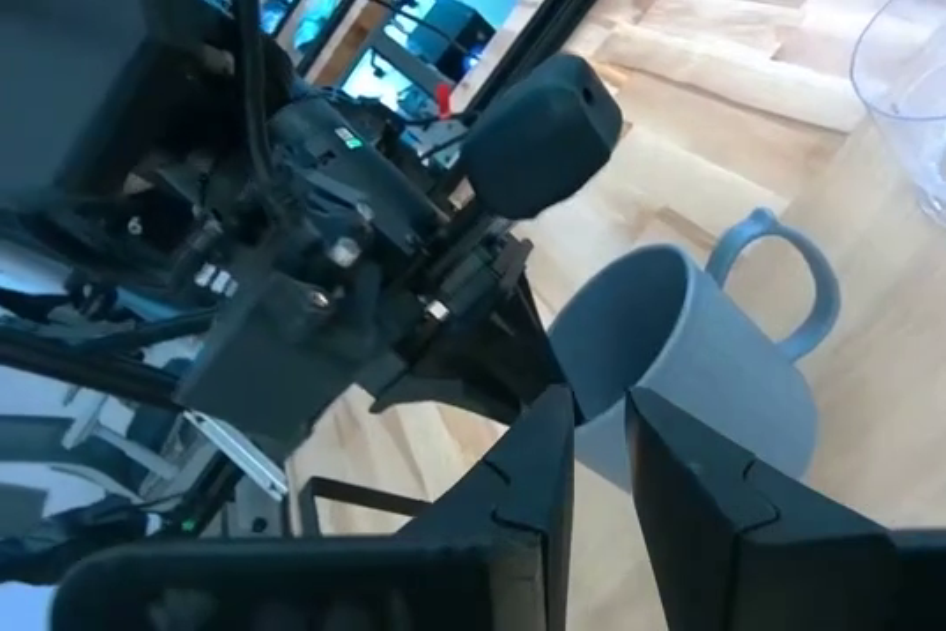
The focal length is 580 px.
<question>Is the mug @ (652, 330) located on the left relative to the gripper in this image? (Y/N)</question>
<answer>N</answer>
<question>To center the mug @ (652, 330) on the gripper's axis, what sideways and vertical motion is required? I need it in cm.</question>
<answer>Shift 3.0 cm to the right and 3.7 cm down.</answer>
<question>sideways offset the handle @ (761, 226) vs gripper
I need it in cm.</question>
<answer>Best guess: 6.4 cm to the right.</answer>
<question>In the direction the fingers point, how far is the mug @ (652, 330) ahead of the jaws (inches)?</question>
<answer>About 5.1 in.</answer>
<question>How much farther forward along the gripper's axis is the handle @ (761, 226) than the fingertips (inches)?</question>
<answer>Looks like 4.4 in.</answer>
